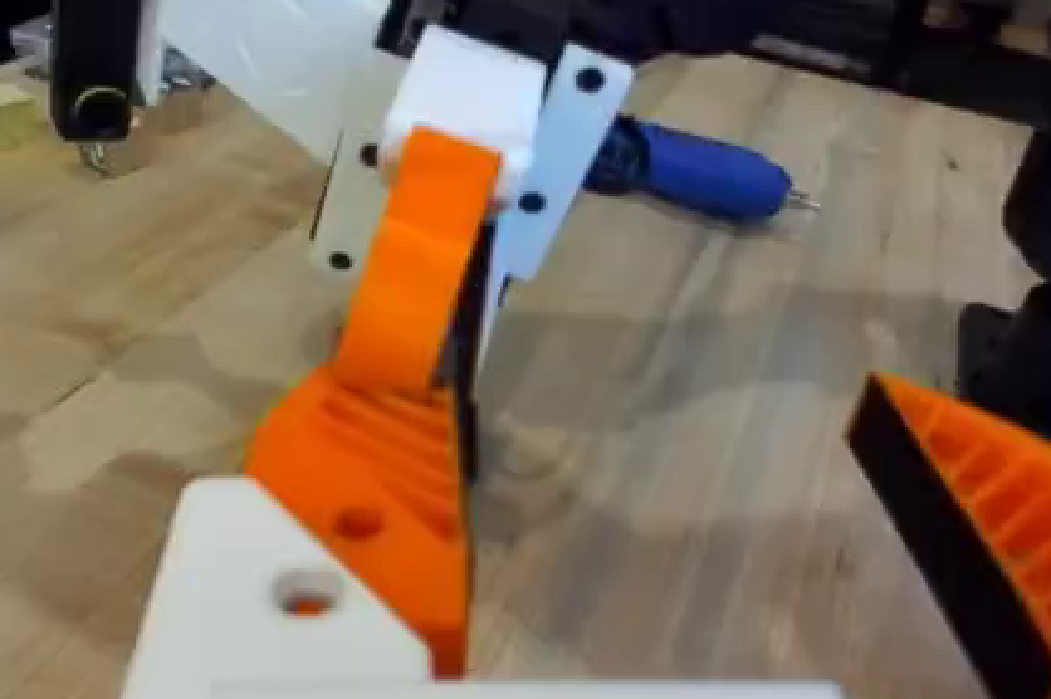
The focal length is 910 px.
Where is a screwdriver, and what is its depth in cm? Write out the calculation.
Location: (692, 169)
Opposite edges: (697, 212), (713, 141)
Span in the image = √((713 − 697)² + (212 − 141)²) = 73 px
Actual span ≈ 4.7 cm
Distance = focal length × actual span ÷ span in the image = 910 × 4.7 ÷ 73 = 58.6 cm
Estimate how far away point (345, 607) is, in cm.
10.4
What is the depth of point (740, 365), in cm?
48.8
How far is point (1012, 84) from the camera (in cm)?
140.9
